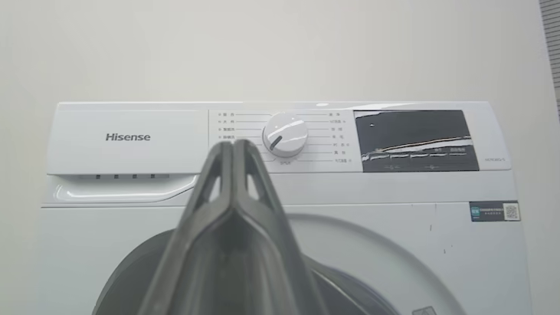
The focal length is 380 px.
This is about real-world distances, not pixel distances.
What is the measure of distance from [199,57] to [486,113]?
31.77 inches

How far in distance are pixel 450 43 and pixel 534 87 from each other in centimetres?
29.7

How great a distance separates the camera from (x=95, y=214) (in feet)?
1.442

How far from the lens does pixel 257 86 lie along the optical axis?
112.2cm

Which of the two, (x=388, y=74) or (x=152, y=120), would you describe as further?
(x=388, y=74)

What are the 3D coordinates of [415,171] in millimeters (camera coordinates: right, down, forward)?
(174, 17, 508)

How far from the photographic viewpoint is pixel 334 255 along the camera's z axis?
1.597 ft

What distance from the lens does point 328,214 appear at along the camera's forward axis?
480 mm

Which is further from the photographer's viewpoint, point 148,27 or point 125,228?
point 148,27

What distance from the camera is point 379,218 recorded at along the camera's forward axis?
1.598ft

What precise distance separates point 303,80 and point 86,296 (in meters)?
0.873

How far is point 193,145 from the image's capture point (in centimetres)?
47.6

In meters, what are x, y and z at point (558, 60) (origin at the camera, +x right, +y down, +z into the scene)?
(1.076, -0.374, 1.502)

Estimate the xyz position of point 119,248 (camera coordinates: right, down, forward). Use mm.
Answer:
(-192, 110, 440)

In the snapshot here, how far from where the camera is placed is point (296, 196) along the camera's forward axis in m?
0.480

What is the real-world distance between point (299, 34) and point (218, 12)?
26.3 cm

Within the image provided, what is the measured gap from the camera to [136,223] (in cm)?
44.7

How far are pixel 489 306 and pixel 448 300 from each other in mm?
49

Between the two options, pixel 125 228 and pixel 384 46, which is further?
pixel 384 46

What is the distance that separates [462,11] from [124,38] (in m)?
1.080

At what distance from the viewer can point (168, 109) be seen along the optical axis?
18.55 inches
